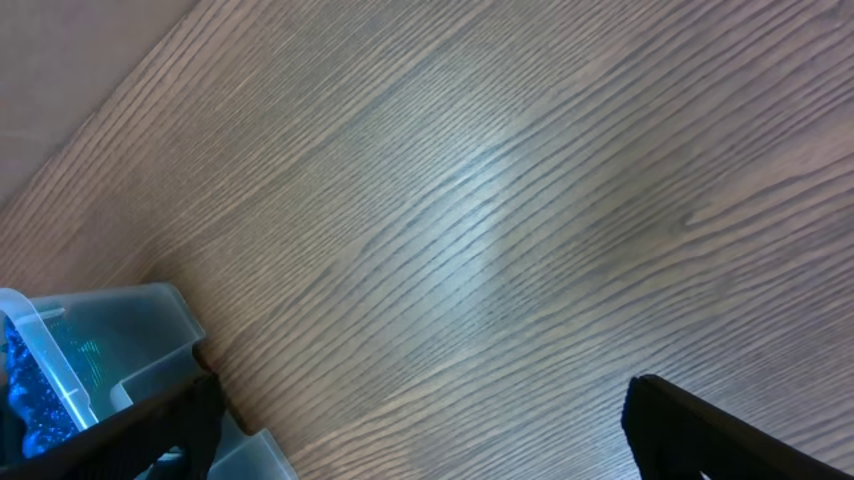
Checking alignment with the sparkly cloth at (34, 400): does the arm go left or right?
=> Left
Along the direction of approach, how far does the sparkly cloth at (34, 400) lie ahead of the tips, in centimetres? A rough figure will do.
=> 15 cm
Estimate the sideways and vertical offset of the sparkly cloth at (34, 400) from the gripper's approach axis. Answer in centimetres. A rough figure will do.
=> 28 cm left / 16 cm down
